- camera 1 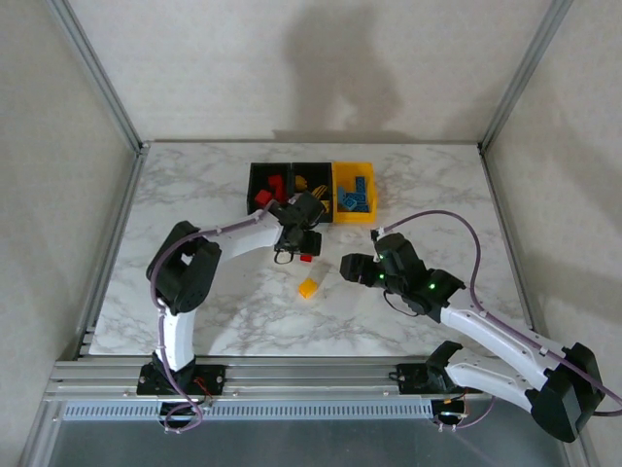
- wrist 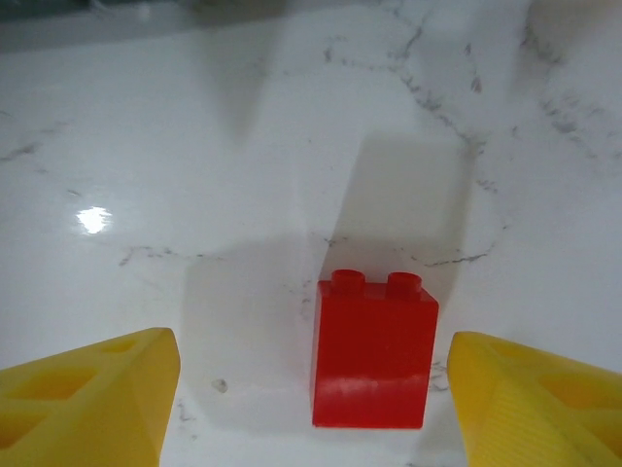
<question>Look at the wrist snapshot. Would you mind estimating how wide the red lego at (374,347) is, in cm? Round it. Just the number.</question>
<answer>3</answer>
